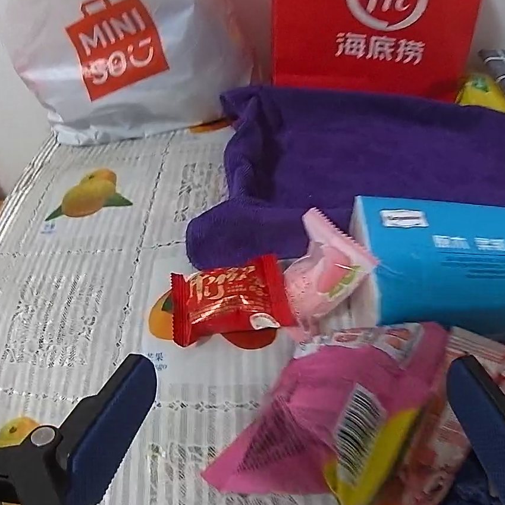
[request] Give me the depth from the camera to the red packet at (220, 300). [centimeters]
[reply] 20.2 centimeters.
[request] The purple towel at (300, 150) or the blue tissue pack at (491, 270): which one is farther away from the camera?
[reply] The purple towel.
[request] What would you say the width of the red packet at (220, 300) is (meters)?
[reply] 0.038 meters.
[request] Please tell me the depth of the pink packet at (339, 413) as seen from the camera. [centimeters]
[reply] 12.1 centimeters.
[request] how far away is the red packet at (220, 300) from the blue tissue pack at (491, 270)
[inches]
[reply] 6.1 inches.
